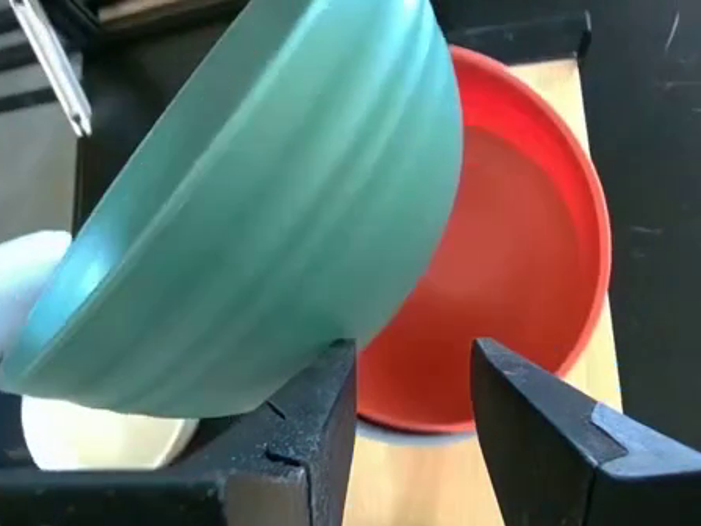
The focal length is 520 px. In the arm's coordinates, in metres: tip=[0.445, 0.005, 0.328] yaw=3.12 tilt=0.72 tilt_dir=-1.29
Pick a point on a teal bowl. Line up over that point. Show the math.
Teal bowl: at (251, 251)
Where the gripper would land: (490, 431)
Gap right in the picture ≈ -0.026 m
Gap up in the picture ≈ 0.017 m
Picture right, in the arm's axes = (cos(yaw), sin(yaw)) = (cos(3.12), sin(3.12)) = (-1.000, 0.022)
Picture up, in the arm's axes = (-sin(yaw), cos(yaw)) = (-0.022, -1.000)
Move = gap right × picture right + gap up × picture up = -0.026 × (-1.000, 0.022) + 0.017 × (-0.022, -1.000) = (0.026, -0.018) m
Goal = tip + move = (0.445, 0.005) + (0.026, -0.018) = (0.471, -0.013) m
Distance to move = √(0.026² + (-0.018)²) = 0.032 m
Lined up to begin with (within 0.02 m)? 0.032 ≥ 0.02, so no
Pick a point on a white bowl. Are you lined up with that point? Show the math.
White bowl: at (82, 437)
Where the gripper would land: (490, 431)
Gap right in the picture ≈ -0.336 m
Gap up in the picture ≈ -0.006 m
Picture right, in the arm's axes = (cos(yaw), sin(yaw)) = (cos(3.12), sin(3.12)) = (-1.000, 0.022)
Picture up, in the arm's axes = (-sin(yaw), cos(yaw)) = (-0.022, -1.000)
Move = gap right × picture right + gap up × picture up = -0.336 × (-1.000, 0.022) + (-0.006) × (-0.022, -1.000) = (0.336, -0.001) m
Goal = tip + move = (0.445, 0.005) + (0.336, -0.001) = (0.781, 0.004) m
Distance to move = √(0.336² + (-0.001)²) = 0.336 m
Lined up (within 0.02 m)? 0.336 ≥ 0.02, so no
